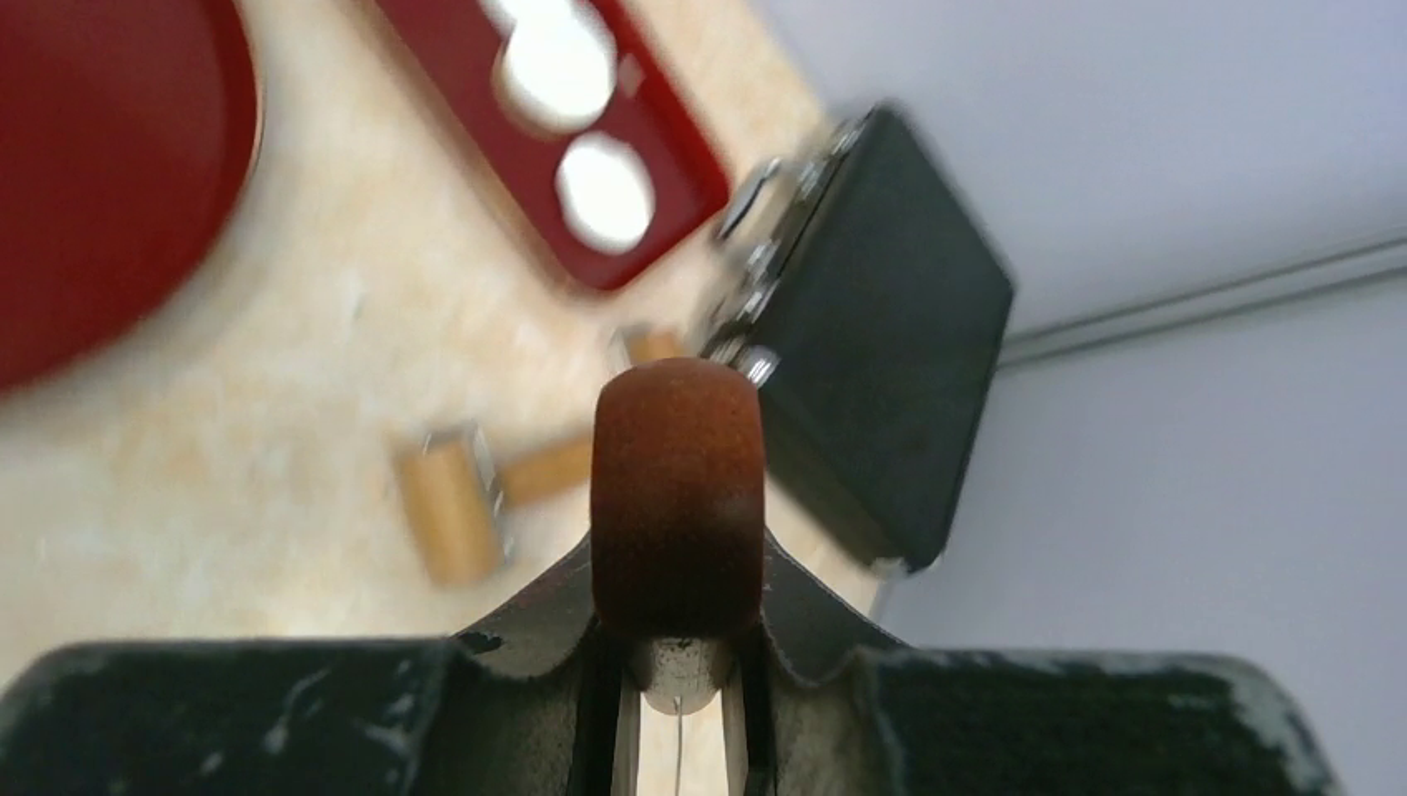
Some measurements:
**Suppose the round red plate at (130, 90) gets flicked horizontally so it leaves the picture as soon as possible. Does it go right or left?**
left

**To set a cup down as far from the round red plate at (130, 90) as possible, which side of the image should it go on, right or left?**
right

